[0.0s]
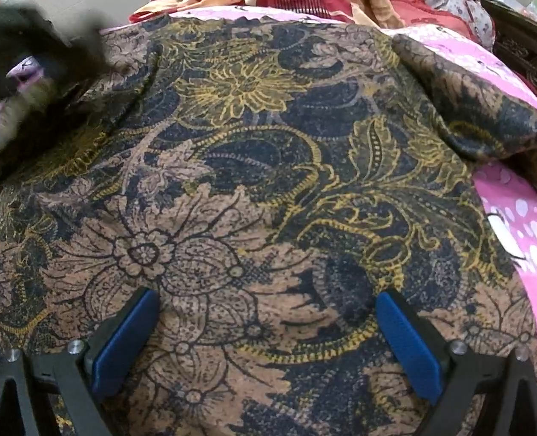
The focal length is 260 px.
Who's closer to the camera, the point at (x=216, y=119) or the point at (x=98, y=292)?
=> The point at (x=98, y=292).
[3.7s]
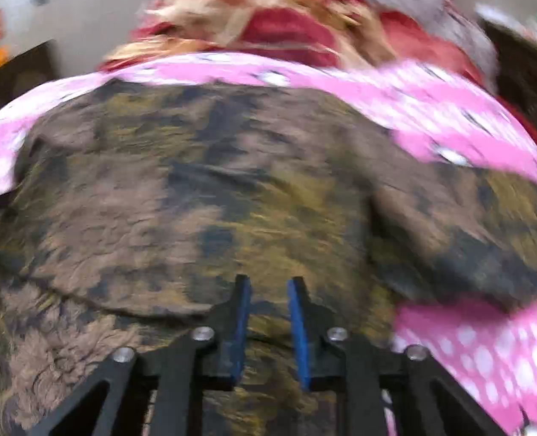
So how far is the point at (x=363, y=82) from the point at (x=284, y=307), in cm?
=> 33.3cm.
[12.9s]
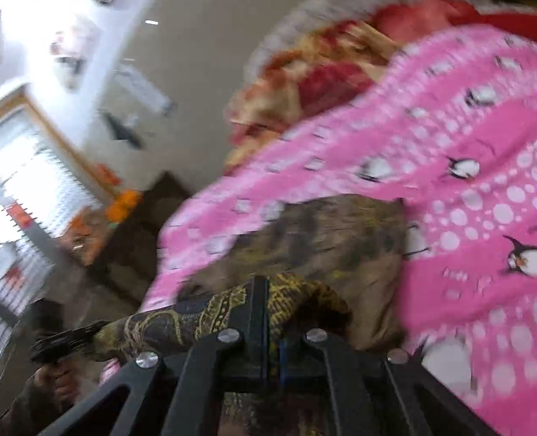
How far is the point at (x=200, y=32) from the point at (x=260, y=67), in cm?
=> 55.7cm.
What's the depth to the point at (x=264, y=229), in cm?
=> 44.2cm.
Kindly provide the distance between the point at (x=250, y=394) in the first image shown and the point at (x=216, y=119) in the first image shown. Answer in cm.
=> 16.2cm.
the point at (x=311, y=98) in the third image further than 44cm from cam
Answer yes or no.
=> Yes.
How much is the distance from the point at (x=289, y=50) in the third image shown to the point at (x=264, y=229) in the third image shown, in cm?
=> 81.1cm.
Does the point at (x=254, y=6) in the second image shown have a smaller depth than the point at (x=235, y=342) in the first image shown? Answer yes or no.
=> No.
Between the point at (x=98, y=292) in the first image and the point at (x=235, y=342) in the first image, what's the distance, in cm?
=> 6.7cm.
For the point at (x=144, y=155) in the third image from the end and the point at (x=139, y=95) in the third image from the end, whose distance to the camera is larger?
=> The point at (x=139, y=95) in the third image from the end.
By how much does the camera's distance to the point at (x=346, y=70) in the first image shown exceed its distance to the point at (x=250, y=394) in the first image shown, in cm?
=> 11.2cm.
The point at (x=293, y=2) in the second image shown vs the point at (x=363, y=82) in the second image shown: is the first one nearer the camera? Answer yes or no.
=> No.
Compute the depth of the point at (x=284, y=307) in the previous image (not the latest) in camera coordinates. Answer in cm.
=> 13.2cm.
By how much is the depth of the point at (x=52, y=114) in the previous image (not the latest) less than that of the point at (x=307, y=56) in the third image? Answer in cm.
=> 59.0cm.
